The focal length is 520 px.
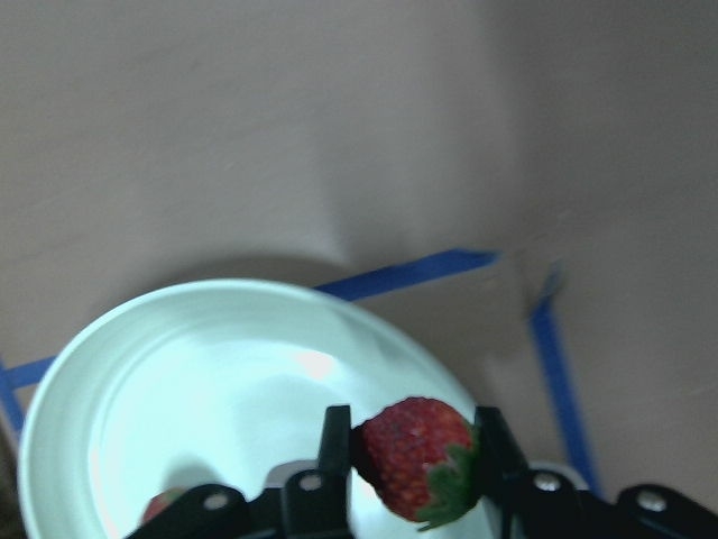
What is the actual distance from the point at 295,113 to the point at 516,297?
11.1cm

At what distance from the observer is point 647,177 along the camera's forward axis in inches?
7.47

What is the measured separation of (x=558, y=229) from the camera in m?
0.196

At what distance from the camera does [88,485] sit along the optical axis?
0.737ft

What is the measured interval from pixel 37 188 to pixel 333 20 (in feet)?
0.452

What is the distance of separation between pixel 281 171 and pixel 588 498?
0.489 ft

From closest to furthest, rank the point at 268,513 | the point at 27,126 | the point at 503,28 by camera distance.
the point at 268,513 < the point at 503,28 < the point at 27,126

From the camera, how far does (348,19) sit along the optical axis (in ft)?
0.626

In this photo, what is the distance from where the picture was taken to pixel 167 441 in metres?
0.223

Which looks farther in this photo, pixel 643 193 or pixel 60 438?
pixel 60 438

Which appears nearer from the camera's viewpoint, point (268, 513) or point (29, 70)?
point (268, 513)

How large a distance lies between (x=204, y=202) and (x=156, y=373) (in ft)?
0.244

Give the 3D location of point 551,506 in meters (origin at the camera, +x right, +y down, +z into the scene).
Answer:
(0.038, 0.048, 0.104)

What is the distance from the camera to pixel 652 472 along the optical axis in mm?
208

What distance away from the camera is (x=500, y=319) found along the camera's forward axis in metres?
0.204

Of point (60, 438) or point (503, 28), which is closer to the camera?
point (503, 28)

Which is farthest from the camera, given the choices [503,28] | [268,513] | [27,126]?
[27,126]

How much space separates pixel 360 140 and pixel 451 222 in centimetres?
4.7

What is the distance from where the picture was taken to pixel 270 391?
0.214 m

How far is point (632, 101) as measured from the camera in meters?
0.186

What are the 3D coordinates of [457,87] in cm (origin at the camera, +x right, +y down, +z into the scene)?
(3.4, -6.7, 19.1)

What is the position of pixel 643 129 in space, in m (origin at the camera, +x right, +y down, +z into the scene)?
(0.101, -0.050, 0.187)

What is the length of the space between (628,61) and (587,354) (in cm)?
10.9
